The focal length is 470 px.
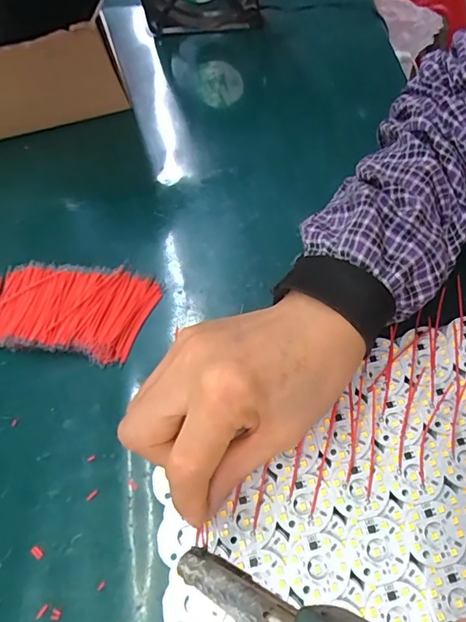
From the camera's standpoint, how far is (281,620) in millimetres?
153

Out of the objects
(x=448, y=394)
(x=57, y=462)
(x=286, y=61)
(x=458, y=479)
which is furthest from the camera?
(x=286, y=61)

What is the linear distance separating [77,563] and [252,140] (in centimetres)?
36.5

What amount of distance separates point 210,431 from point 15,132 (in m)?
0.389

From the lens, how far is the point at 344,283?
236mm

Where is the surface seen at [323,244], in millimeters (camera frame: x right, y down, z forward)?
(52, -36, 259)

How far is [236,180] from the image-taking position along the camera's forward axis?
1.364 feet

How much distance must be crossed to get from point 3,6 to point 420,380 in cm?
39.1

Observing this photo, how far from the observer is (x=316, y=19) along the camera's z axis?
1.699ft

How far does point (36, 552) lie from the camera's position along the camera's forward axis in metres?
0.276

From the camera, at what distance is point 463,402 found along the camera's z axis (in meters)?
0.251

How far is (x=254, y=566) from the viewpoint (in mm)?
229

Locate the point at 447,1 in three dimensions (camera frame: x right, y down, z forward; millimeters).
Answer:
(507, -721, 1067)

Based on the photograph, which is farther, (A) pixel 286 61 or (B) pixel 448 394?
(A) pixel 286 61

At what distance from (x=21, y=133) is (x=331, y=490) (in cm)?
42.0

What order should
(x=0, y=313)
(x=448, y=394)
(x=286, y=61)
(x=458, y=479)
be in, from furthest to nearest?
(x=286, y=61) → (x=0, y=313) → (x=448, y=394) → (x=458, y=479)

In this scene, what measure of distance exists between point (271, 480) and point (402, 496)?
0.233ft

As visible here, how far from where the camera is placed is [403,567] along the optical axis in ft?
0.702

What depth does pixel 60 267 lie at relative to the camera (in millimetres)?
375

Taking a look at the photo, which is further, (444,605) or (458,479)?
(458,479)

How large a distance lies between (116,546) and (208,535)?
6.0 cm

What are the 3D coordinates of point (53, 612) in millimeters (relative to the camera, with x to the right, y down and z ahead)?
(-91, 159, 256)

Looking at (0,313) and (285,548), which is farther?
(0,313)
